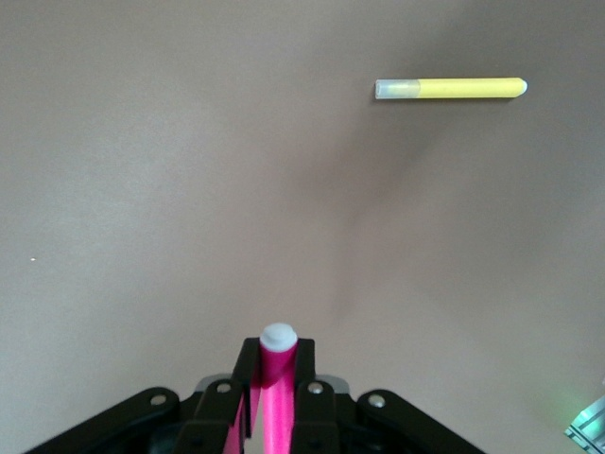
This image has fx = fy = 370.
the yellow pen seen at (450, 89) range from camera: 30.9 cm
depth of the spot at (146, 421): 10.1 cm
depth reading for the magenta pen seen at (276, 388): 14.2 cm
more distant: the spot at (150, 96) or the spot at (120, 369): the spot at (120, 369)
depth at the spot at (464, 71): 31.6 cm
Euclidean distance the yellow pen seen at (450, 89) to the spot at (146, 421): 31.8 cm
